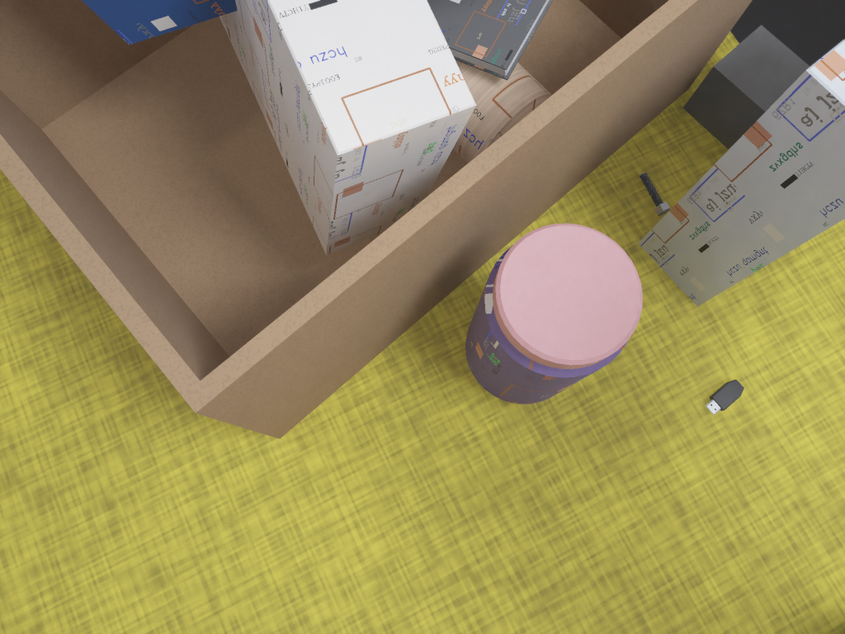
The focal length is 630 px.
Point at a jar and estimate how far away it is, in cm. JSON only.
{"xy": [552, 313], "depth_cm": 29.7}
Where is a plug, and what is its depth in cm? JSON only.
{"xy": [724, 396], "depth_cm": 42.5}
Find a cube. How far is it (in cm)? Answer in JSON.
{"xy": [744, 86], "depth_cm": 43.2}
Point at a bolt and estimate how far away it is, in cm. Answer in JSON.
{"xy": [654, 195], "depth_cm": 45.9}
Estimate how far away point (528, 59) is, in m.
0.49
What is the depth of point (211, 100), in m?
0.47
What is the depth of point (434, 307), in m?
0.44
